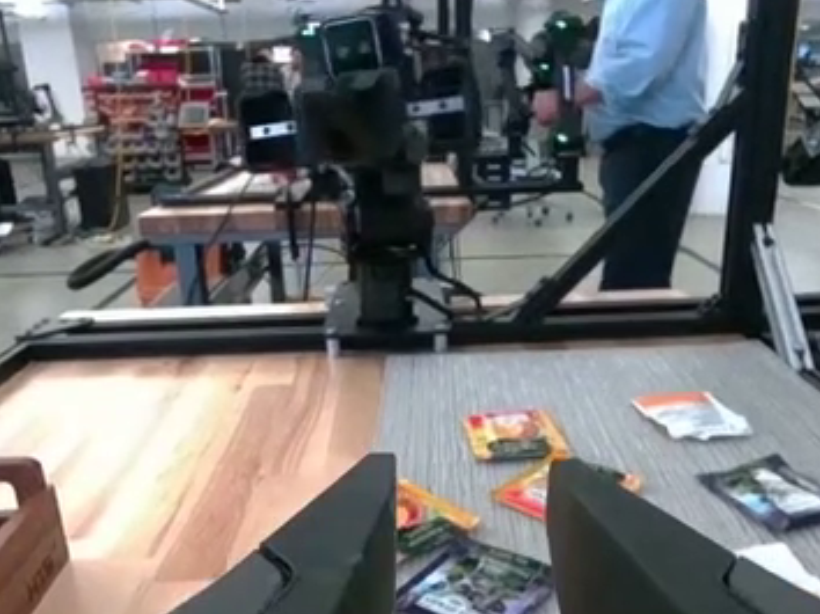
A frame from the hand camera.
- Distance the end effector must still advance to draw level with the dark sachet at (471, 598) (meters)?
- 0.219 meters
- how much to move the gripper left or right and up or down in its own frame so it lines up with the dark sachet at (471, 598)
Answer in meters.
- right by 0.016 meters, then down by 0.184 meters
